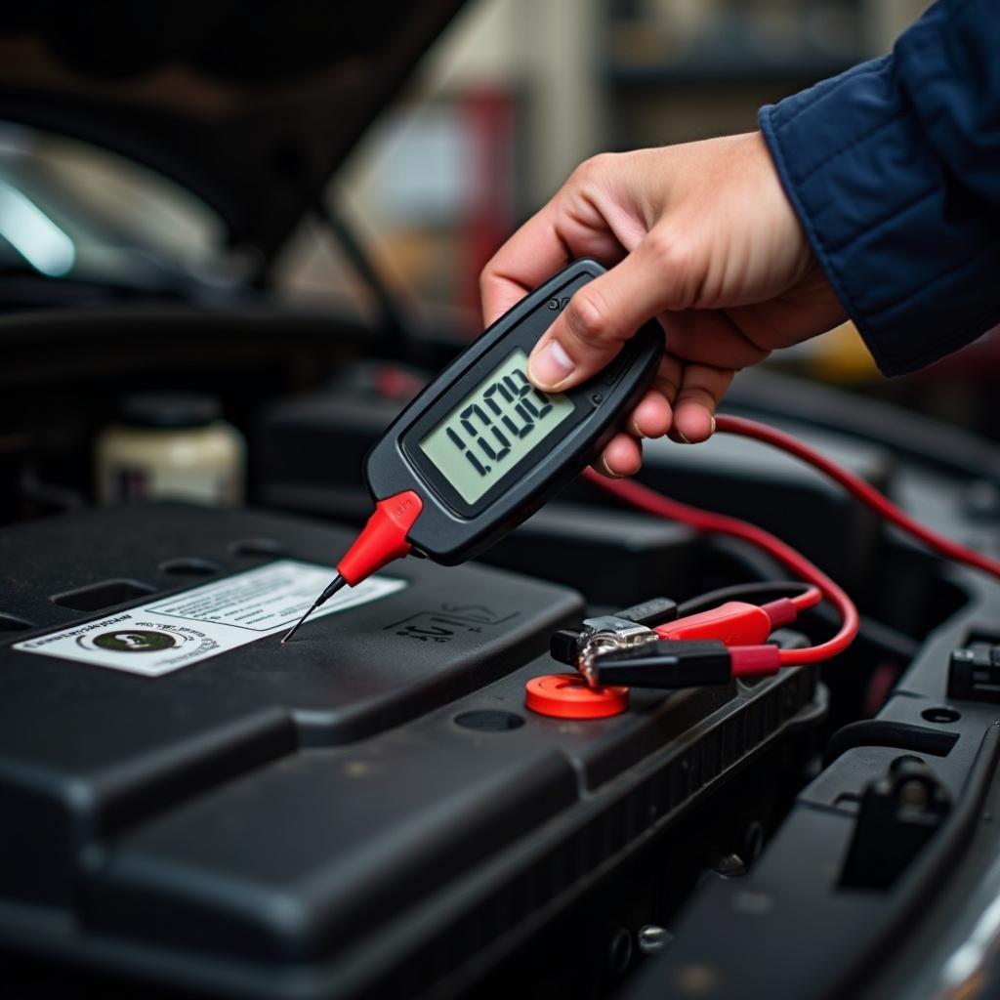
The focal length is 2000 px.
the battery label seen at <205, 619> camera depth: 26 in.
